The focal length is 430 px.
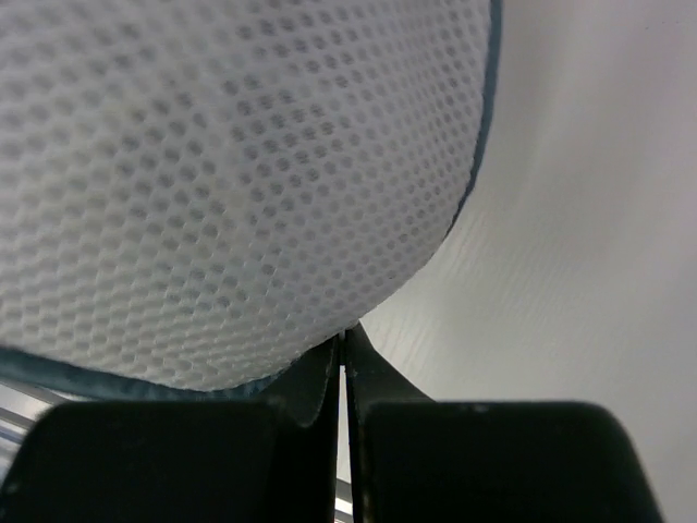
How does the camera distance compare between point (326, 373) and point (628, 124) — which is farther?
point (628, 124)

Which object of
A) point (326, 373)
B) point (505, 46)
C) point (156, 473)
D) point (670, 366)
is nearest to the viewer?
point (156, 473)

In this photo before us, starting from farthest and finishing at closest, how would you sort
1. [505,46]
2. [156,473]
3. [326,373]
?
[505,46], [326,373], [156,473]

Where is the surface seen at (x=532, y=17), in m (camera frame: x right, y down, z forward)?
(0.095, -0.126, 0.216)

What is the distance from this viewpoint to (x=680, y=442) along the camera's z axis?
260 mm

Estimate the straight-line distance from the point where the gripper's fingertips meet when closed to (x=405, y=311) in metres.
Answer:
0.12

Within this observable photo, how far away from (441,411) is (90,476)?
1.06 inches

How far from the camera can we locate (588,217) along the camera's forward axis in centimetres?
23.6

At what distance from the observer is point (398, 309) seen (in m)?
0.26

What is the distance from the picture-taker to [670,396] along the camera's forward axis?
254 millimetres

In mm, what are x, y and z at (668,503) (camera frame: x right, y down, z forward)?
(206, 155, 271)

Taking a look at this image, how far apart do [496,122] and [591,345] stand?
144 mm

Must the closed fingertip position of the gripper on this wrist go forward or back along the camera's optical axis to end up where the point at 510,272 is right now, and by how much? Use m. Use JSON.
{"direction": "forward", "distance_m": 0.099}

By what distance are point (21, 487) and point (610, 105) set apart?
0.27m

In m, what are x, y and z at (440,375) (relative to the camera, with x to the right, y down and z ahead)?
(0.059, 0.071, 0.269)

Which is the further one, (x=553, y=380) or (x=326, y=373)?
(x=553, y=380)

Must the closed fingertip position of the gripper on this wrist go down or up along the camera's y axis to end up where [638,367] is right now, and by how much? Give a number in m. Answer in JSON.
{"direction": "down", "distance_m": 0.042}

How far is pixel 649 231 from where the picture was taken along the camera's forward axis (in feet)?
0.77

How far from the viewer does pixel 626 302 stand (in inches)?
9.61

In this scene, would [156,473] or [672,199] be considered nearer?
[156,473]

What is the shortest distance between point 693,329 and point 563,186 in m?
0.11

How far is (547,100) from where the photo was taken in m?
0.22

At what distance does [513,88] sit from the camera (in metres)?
0.23

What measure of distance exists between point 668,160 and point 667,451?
0.18 m

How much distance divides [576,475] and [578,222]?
0.783 ft

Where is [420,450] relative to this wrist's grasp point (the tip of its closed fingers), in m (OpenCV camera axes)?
(0.007, -0.007, -0.117)

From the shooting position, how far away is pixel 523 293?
0.25 m
